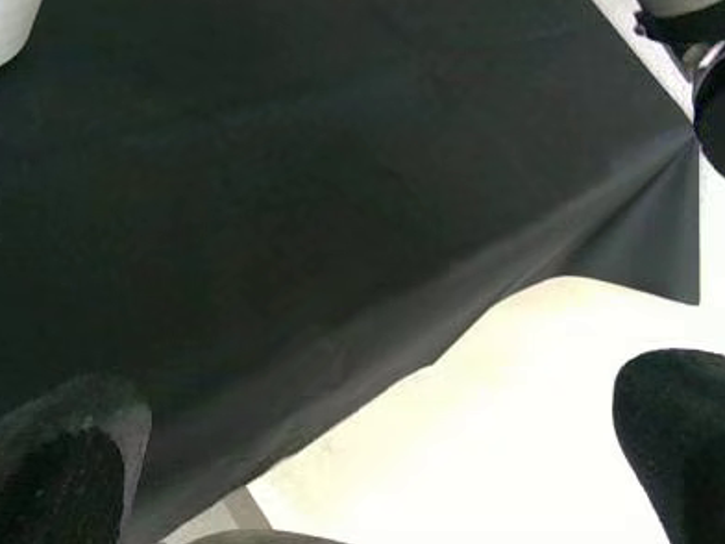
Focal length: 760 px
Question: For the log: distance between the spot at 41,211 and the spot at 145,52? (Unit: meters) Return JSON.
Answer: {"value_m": 0.112}

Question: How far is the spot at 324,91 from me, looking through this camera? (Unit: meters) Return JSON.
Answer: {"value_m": 0.451}

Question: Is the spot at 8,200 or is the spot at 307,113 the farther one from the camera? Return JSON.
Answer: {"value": "spot at 307,113"}

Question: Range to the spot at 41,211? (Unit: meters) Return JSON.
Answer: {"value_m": 0.297}

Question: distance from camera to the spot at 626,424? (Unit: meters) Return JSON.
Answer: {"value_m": 0.103}

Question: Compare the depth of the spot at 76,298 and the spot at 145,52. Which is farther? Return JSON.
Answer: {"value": "spot at 145,52"}

